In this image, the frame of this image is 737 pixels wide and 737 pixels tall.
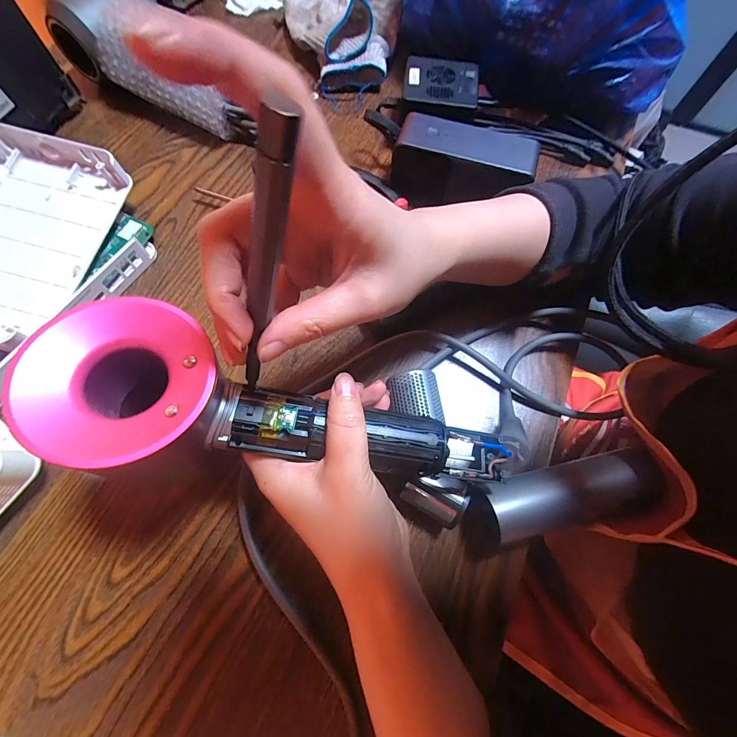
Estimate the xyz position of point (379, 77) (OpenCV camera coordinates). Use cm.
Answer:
(1.3, -34.3, 40.7)

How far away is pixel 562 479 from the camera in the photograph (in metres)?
0.235

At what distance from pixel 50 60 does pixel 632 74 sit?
57.9 centimetres

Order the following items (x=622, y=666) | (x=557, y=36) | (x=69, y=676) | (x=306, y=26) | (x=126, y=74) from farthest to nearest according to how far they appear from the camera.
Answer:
(x=306, y=26)
(x=126, y=74)
(x=557, y=36)
(x=622, y=666)
(x=69, y=676)

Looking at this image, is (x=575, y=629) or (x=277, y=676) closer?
(x=277, y=676)

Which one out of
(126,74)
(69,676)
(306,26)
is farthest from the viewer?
(306,26)

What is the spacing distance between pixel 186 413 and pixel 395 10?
0.559 m

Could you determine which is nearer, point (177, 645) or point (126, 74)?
point (177, 645)

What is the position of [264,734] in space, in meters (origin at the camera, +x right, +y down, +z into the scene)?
(-0.060, 0.213, 0.201)

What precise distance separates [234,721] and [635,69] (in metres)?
0.628

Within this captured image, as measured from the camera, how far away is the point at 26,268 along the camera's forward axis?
0.930 ft

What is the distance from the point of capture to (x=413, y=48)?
0.440 m

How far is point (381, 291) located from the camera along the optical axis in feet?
0.499

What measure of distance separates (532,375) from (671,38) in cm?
37.1

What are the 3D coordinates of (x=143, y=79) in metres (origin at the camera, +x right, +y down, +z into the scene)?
(-0.233, -0.299, 0.358)

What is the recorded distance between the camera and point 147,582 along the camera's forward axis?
226 millimetres

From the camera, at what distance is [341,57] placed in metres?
0.406

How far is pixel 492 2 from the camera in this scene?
1.093ft

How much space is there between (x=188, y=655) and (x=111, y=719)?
0.049 metres

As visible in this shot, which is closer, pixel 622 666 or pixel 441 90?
pixel 622 666

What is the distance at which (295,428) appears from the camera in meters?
0.179

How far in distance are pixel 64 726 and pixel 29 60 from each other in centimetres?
53.7

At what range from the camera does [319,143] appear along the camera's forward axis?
110mm
